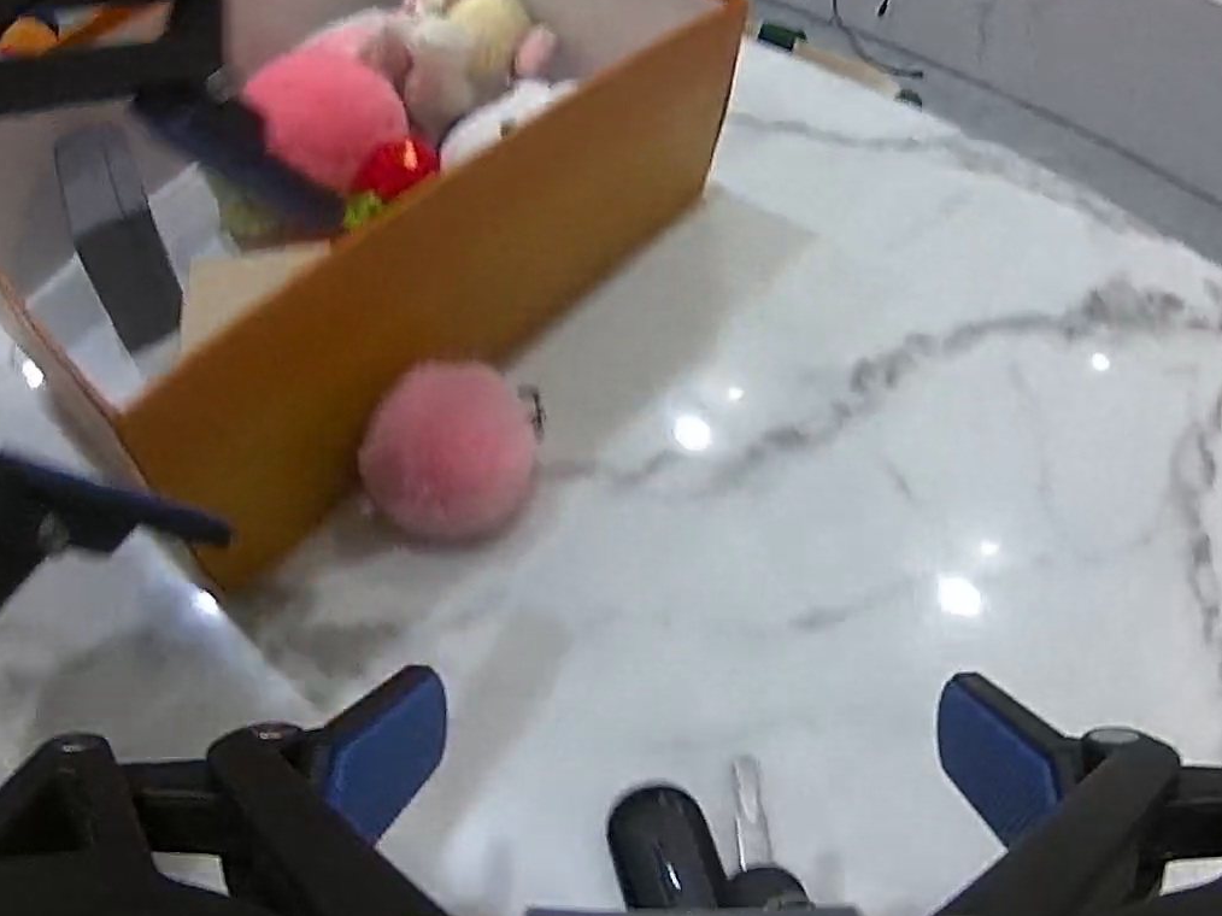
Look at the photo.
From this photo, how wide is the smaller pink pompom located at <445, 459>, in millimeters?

61 mm.

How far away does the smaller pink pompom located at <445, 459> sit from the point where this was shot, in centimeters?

28.7 cm.

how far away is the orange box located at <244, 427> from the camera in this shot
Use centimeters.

24.3 cm.

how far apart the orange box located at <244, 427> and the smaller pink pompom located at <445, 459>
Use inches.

2.7 in.

